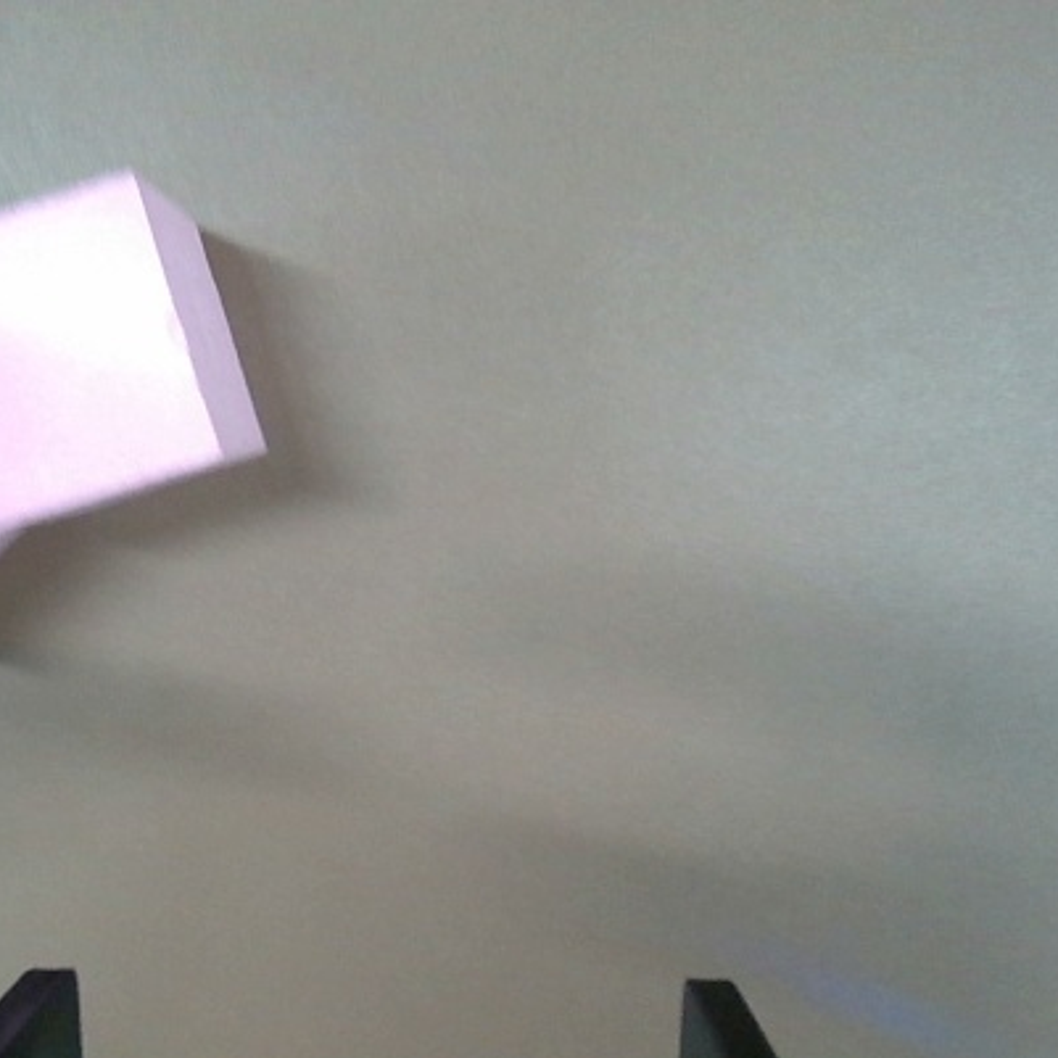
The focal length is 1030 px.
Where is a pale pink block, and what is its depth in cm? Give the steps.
Location: (64, 323)
Edge pixels: (23, 203), (118, 494)
Size in pixels = √((118 − 23)² + (494 − 203)²) = 306 px
Physical size ≈ 6.4 cm
Distance from the camera = focal length × physical size ÷ size in pixels = 1030 × 6.4 ÷ 306 = 21.5 cm
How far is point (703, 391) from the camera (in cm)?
28.3
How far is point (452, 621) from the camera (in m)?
0.296
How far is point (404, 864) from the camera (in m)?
0.312
